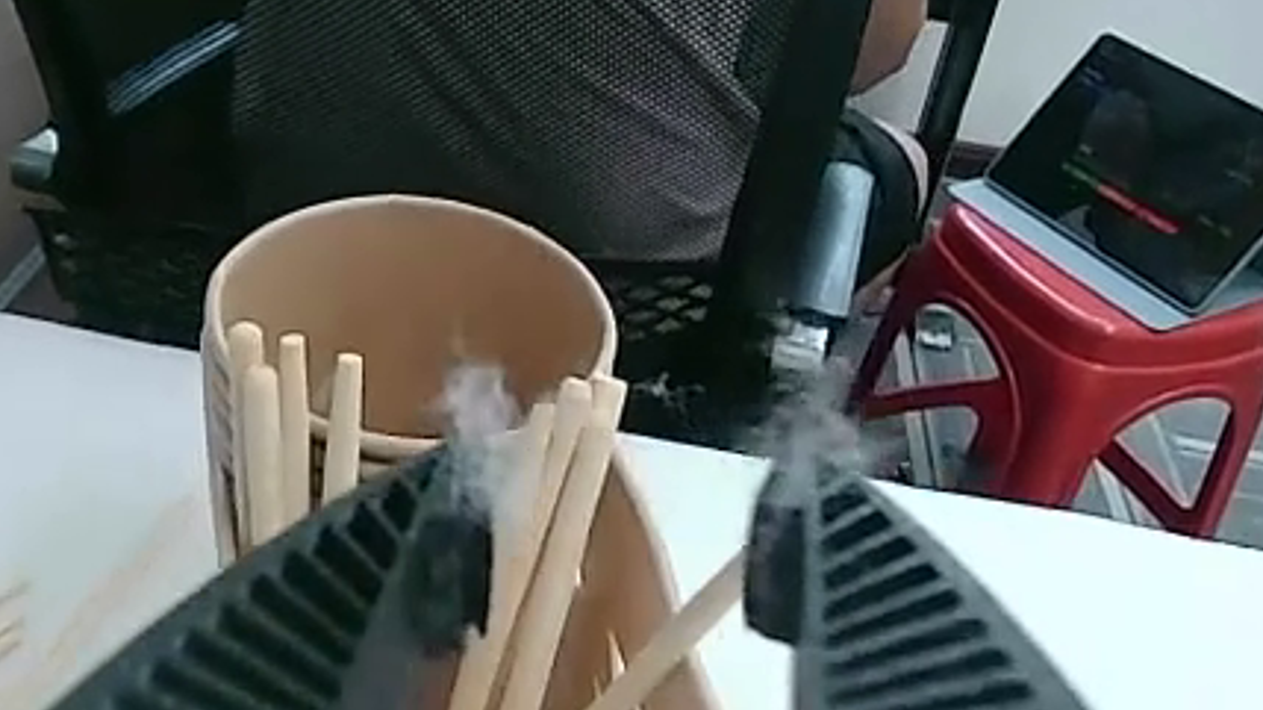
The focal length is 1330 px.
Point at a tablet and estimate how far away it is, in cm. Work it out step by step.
Pixel: (1164, 172)
Edges: (1101, 254), (1211, 87)
Apparent span = √((1211 - 1101)² + (254 - 87)²) = 200 px
Actual span ≈ 16.7 cm
Distance = focal length · actual span / apparent span = 1330 · 16.7 / 200 = 111.1 cm
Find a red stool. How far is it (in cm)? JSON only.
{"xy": [1046, 396], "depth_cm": 113.8}
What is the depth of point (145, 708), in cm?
9.5
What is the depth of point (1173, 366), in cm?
111.3
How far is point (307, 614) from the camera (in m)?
0.106
